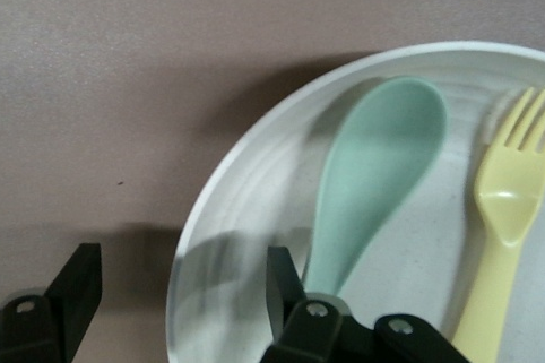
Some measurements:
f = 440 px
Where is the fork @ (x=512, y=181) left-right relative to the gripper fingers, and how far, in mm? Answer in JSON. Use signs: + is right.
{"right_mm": 127}
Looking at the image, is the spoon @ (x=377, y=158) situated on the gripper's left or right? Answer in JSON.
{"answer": "right"}
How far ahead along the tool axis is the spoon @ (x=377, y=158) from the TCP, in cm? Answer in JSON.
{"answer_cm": 0.5}
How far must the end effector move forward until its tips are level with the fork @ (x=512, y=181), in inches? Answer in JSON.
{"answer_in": 0.3}
